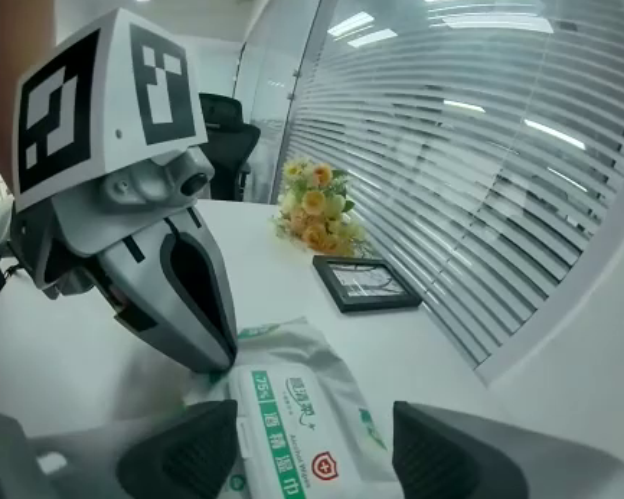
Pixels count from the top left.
I'd like the distance from the camera to the spot at [358, 336]. [m] Answer in JSON.
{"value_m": 0.255}

Locate the lid and estimate the distance from the camera (m). Answer in JSON.
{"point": [288, 444], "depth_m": 0.095}

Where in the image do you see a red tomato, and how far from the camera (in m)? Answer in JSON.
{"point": null, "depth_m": null}

What's the additional depth of the spot at [247, 142] compared with the spot at [454, 245] in m? Answer in JSON.
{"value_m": 1.003}

